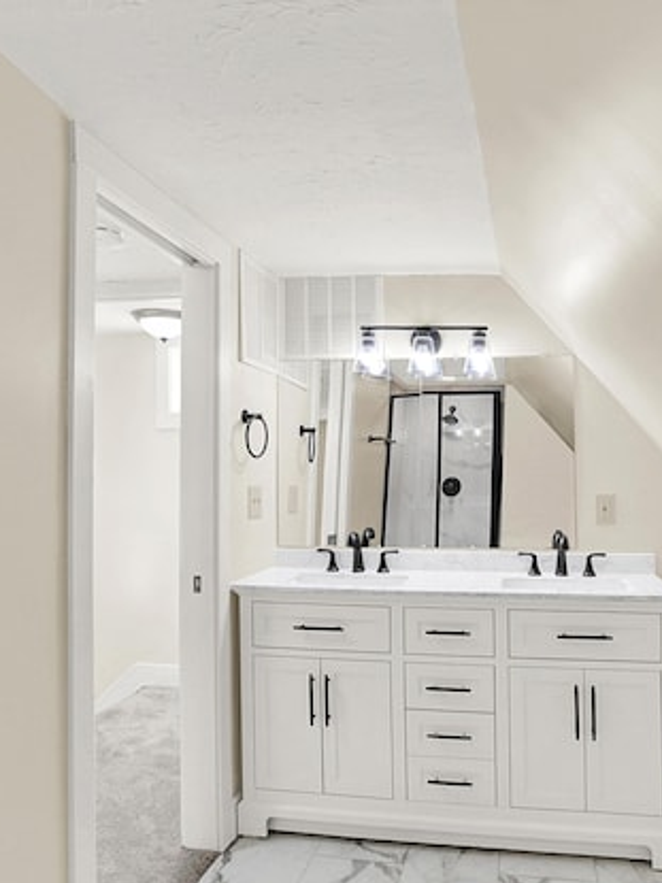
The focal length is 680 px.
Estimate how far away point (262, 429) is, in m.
2.73
